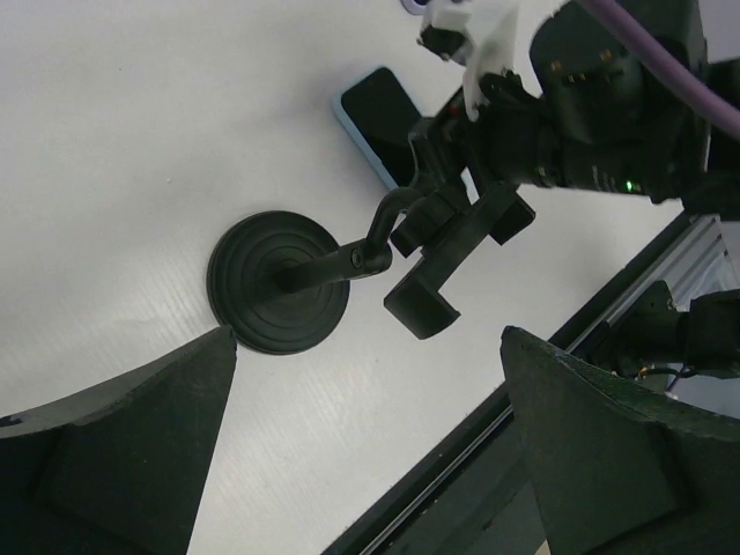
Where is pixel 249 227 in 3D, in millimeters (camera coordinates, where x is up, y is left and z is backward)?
(43, 93, -342)

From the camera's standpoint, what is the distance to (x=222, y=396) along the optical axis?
13.6 cm

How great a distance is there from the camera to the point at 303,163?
1.242ft

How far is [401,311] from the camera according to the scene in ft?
0.555

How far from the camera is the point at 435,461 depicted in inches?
16.54

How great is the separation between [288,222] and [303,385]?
13.0 centimetres

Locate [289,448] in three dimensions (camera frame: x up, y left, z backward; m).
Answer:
(-0.127, 0.065, -0.352)

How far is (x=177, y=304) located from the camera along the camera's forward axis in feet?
1.051

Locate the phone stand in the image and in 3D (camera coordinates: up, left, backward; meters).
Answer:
[278,283], at (0.001, 0.072, -0.345)

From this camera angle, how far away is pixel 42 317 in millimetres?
280

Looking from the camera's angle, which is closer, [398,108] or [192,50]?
[192,50]

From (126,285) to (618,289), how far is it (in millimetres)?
560

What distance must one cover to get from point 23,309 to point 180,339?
0.093 meters

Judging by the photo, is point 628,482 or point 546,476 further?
point 546,476

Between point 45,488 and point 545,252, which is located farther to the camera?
point 545,252

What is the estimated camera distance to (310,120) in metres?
0.385

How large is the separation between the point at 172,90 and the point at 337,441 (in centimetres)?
29.8

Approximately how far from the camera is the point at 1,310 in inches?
10.66
